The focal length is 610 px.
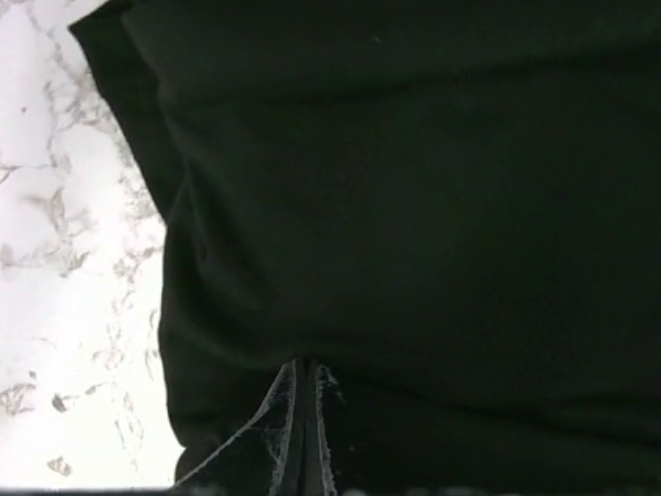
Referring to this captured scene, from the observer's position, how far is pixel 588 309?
12.6cm

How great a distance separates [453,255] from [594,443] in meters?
0.05

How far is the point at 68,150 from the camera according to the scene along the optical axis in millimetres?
195

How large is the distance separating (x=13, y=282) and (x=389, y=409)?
14.3 centimetres

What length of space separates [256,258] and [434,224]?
1.75 inches

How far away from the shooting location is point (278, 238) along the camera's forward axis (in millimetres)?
144

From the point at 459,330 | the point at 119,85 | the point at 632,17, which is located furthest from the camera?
the point at 119,85

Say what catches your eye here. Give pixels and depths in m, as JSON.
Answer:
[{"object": "t-shirt", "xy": [491, 183], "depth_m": 0.127}]

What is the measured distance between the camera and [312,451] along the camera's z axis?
0.299ft

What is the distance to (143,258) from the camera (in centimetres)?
19.3

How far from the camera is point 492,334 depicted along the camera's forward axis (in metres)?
0.13

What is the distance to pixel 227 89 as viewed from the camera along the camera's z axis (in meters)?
0.14

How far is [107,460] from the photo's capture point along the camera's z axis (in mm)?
209

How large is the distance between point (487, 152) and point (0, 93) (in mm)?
160

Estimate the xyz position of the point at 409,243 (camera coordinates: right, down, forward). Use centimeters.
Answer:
(1.7, -0.1, 13.4)

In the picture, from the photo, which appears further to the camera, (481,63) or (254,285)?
(254,285)

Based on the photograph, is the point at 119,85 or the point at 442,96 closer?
the point at 442,96

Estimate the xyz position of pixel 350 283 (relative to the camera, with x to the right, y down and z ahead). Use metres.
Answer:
(0.004, 0.008, 0.140)
